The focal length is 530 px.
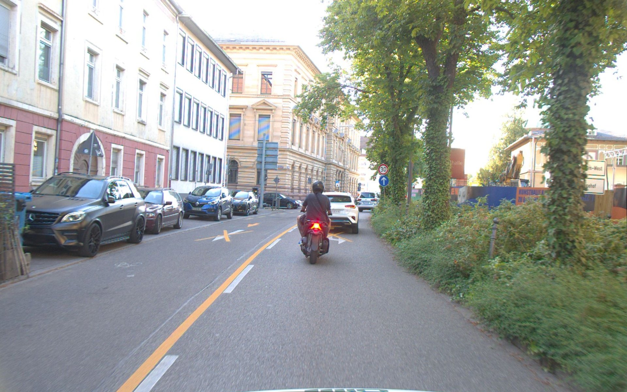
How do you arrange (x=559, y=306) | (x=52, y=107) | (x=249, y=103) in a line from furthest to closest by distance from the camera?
(x=249, y=103) → (x=52, y=107) → (x=559, y=306)

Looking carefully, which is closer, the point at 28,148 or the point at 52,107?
the point at 28,148

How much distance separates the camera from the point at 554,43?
248 inches

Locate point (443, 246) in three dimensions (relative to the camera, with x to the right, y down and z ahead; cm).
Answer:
(212, 87, 895)

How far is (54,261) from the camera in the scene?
34.1 feet

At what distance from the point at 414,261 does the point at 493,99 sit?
15507 mm

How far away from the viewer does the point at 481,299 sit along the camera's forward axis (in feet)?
20.1

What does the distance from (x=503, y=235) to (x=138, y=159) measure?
72.3 feet

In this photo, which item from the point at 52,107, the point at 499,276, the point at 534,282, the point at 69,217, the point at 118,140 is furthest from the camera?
the point at 118,140

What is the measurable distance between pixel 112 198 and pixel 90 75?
11341 millimetres

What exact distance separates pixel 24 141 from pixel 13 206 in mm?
9862

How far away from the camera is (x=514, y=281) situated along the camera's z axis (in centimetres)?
555

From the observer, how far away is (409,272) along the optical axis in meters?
9.96

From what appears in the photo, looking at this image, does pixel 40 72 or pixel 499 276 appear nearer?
pixel 499 276

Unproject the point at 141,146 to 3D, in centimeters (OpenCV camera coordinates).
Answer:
(-911, -227, 2712)

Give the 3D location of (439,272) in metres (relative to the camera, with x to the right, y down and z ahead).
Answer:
(1.91, 1.20, 8.31)

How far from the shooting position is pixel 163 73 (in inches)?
1187

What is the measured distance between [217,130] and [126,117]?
18017 mm

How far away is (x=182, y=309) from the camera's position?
21.5 ft

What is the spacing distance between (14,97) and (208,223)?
29.4 feet

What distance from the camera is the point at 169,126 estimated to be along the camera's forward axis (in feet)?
104

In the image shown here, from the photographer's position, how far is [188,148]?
35405 mm

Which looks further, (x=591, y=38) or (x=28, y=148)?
(x=28, y=148)
